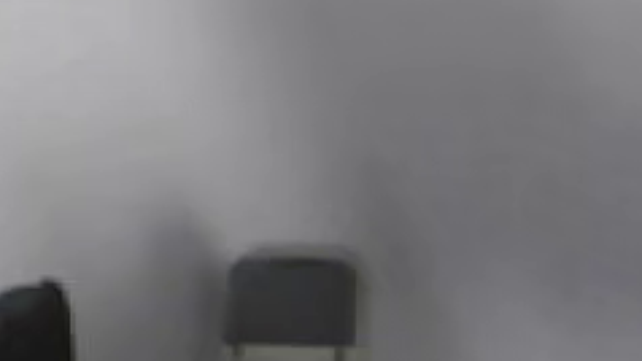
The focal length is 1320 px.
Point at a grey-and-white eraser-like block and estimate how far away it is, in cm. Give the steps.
Location: (292, 297)
Edge pixels: (231, 297), (358, 302)
Span in pixels = √((358 − 231)² + (302 − 297)²) = 127 px
Actual span ≈ 1.5 cm
Distance = focal length × actual span / span in pixels = 1320 × 1.5 / 127 = 15.6 cm
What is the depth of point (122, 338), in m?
0.16
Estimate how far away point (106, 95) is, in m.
0.16
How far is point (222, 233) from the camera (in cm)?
16.1
